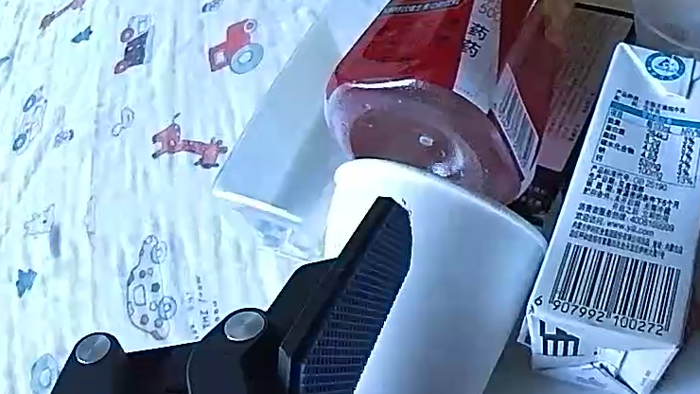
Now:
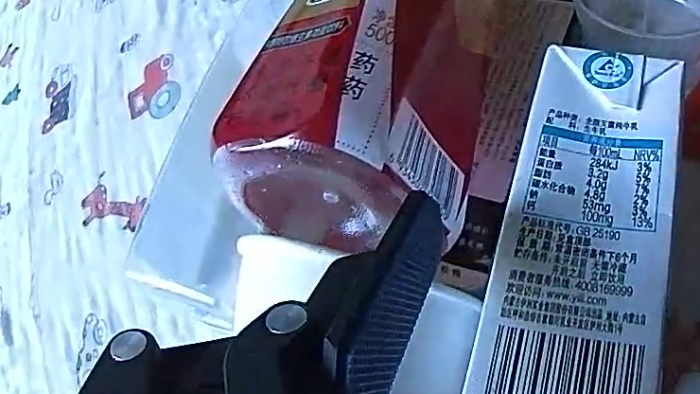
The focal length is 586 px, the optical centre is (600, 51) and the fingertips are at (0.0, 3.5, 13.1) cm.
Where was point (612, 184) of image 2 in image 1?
[663, 150]
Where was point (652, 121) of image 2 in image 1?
[697, 108]
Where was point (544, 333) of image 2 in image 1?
[602, 252]
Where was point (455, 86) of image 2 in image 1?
[539, 67]
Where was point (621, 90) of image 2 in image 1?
[674, 82]
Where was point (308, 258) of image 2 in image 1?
[412, 180]
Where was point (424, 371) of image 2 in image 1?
[489, 285]
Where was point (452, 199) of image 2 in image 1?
[528, 155]
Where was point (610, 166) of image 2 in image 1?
[662, 137]
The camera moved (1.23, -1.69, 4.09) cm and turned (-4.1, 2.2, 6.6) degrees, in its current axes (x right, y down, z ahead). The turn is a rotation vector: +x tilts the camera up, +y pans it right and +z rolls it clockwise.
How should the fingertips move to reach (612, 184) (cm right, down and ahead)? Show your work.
Same point in image 1: (663, 150)
Lens distortion: small
Without the rotation = (663, 150) rotated by (4.1, -2.2, -6.6) degrees = (648, 101)
Parallax in y = 101 - 184 = -83 px
Pixels from centre = 101 - 51 = 50 px
Depth = (focal length * move down - pixels from centre * move ahead) / parallax = (586 * (-1.69) - 50 * 4.09) / (-83) = (-990.34 - 204.5) / (-83) = -1194.84 / (-83) = 14.4 cm
Right of the camera = (x - centre x) * depth / focal length = (612 - 600) * 14.4 / 586 = 0.3 cm
Down from the camera = (y - centre y) * depth / focal length = (184 - 51) * 14.4 / 586 = 3.3 cm
Offset = (right, down, depth) - fingertips = (0.3, 3.3, 14.4) - (0.0, 3.5, 13.1) = (0.3, -0.2, 1.3) cm
Between the fingers? maybe
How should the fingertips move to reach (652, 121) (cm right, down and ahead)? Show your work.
Same point in image 1: (697, 108)
Lens distortion: small
Without the rotation = (697, 108) rotated by (4.1, -2.2, -6.6) degrees = (677, 56)
Parallax in y = 56 - 121 = -65 px
Pixels from centre = 56 - 51 = 5 px
Depth = (focal length * move down - pixels from centre * move ahead) / parallax = (586 * (-1.69) - 5 * 4.09) / (-65) = (-990.34 - 20.45) / (-65) = -1010.79 / (-65) = 15.6 cm
Right of the camera = (x - centre x) * depth / focal length = (652 - 600) * 15.6 / 586 = 1.4 cm
Down from the camera = (y - centre y) * depth / focal length = (121 - 51) * 15.6 / 586 = 1.9 cm
Offset = (right, down, depth) - fingertips = (1.4, 1.9, 15.6) - (0.0, 3.5, 13.1) = (1.4, -1.6, 2.5) cm
Between the fingers? no
